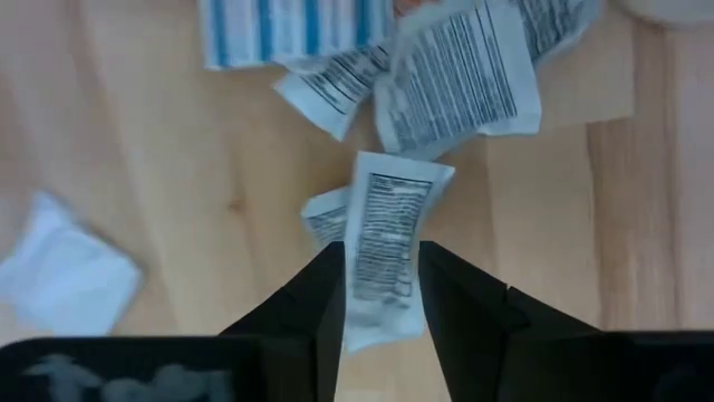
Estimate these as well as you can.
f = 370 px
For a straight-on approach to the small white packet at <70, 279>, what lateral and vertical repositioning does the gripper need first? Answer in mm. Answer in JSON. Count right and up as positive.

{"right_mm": -136, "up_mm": -33}

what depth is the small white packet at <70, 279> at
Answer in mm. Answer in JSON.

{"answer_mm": 158}

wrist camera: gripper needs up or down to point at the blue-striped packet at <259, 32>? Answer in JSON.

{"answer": "up"}

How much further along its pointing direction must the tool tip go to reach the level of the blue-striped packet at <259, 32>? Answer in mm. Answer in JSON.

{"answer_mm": 29}

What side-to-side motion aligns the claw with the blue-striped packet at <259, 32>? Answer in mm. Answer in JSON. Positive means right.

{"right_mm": -41}

